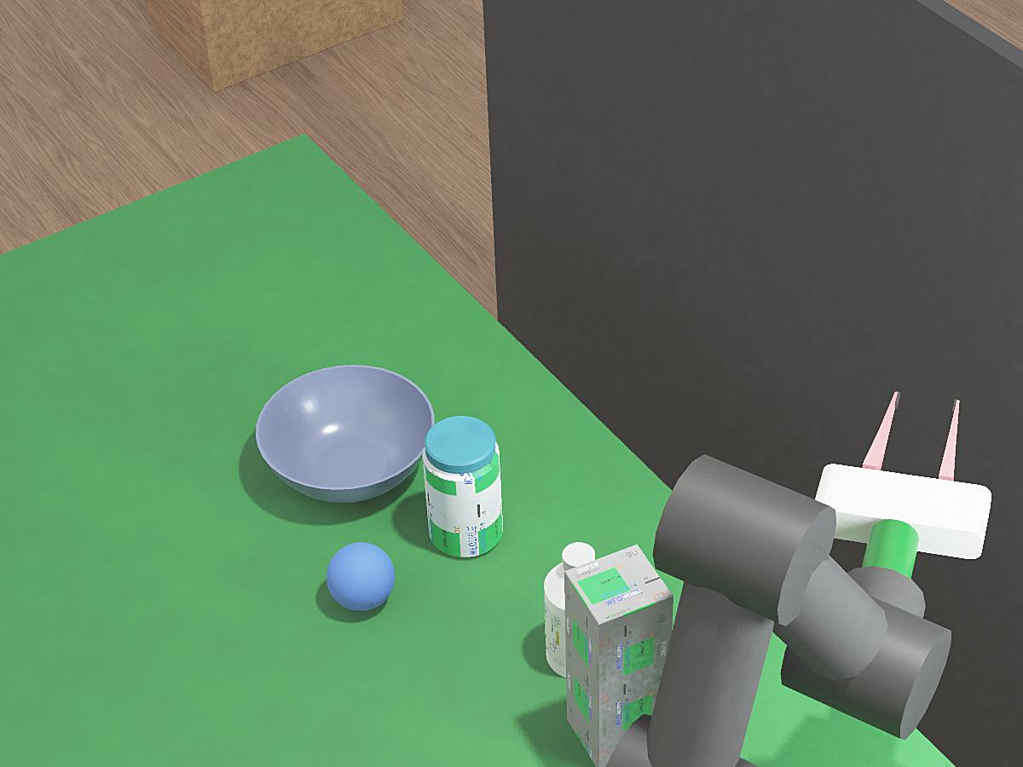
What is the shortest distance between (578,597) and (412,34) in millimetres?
2749

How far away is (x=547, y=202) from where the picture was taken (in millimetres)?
2717

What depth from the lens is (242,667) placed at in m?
1.946

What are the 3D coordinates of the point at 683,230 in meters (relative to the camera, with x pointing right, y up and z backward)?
(0.206, 0.184, -2.439)

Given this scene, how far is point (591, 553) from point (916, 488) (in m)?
0.299

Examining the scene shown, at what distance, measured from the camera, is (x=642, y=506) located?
2.085 m

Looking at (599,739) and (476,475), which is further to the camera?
(476,475)

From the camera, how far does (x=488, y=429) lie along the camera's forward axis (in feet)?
6.501

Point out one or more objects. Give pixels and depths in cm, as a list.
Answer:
- jar [463,487]: 196.5 cm
- ball [361,576]: 194.9 cm

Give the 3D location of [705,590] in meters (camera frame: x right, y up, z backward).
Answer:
(0.151, -0.161, -1.576)

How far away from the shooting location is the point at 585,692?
180.4 cm

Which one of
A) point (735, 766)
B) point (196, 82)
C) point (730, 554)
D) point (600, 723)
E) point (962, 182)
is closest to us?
point (730, 554)

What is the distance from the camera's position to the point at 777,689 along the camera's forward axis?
190.7 cm

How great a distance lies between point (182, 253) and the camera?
7.909ft

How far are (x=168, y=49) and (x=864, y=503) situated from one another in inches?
110.83

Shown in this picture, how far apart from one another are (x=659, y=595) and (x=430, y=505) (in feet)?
1.167

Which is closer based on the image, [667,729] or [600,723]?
[667,729]

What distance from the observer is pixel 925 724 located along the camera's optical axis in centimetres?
242.6
